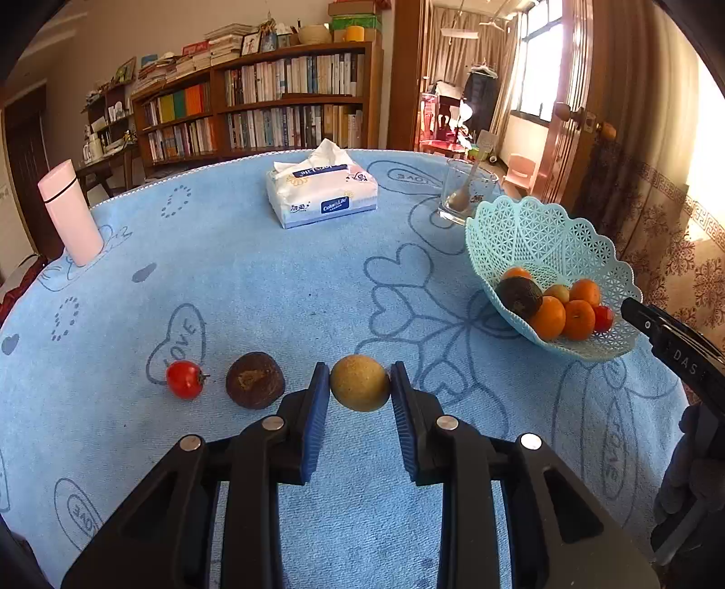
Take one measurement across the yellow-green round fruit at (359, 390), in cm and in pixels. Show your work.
Actual size ≈ 2.5 cm
Edge pixels: (359, 354), (359, 411)
Apparent size = 411 - 354 = 57 px
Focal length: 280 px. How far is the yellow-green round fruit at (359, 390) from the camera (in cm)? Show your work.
Depth = focal length · actual size / apparent size = 280 · 2.5 / 57 = 12.3 cm
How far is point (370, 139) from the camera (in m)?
1.081
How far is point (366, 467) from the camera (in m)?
0.147
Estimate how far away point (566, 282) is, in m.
0.263
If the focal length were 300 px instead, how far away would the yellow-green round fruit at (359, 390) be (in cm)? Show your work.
Depth = focal length · actual size / apparent size = 300 · 2.5 / 57 = 13.2 cm
